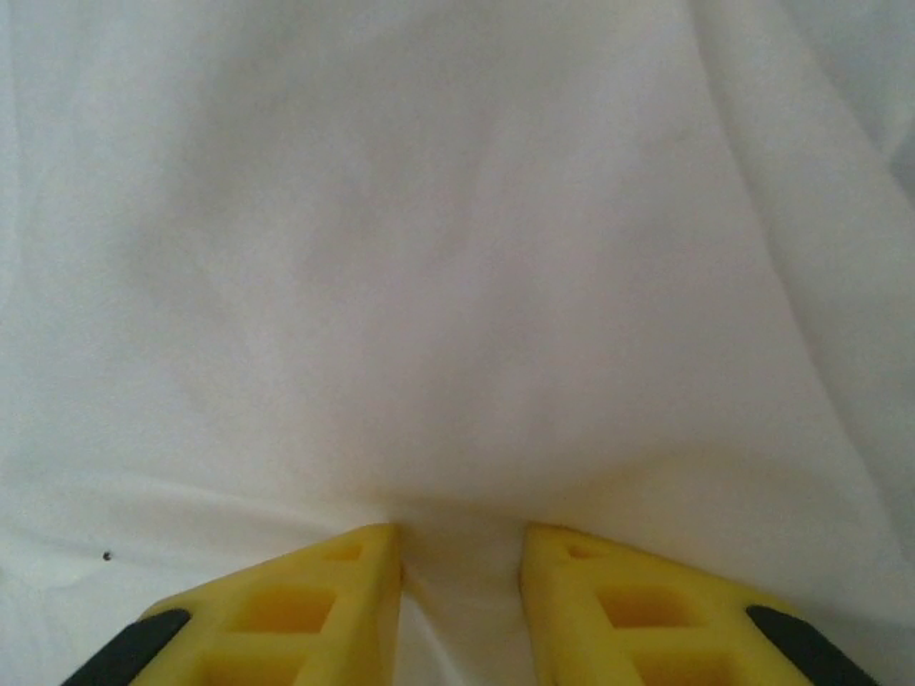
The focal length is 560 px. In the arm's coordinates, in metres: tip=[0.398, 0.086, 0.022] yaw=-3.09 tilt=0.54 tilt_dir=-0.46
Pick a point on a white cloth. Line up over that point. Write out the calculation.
White cloth: at (455, 270)
Spot straight below the gripper: (465, 548)
Error right in the picture ≈ -0.004 m
Error up in the picture ≈ 0.046 m
Picture right, in the arm's axes = (cos(yaw), sin(yaw)) = (cos(-3.09), sin(-3.09)) = (-0.999, -0.052)
Picture up, in the arm's axes = (-sin(yaw), cos(yaw)) = (0.052, -0.999)
Move = error right × picture right + error up × picture up = -0.004 × (-0.999, -0.052) + 0.046 × (0.052, -0.999) = (0.006, -0.046) m
Goal = tip + move = (0.398, 0.086) + (0.006, -0.046) = (0.404, 0.040) m
Length of the move = √(0.006² + (-0.046)²) = 0.046 m
Lined up before the move (within 0.02 m)? 0.046 ≥ 0.02, so no
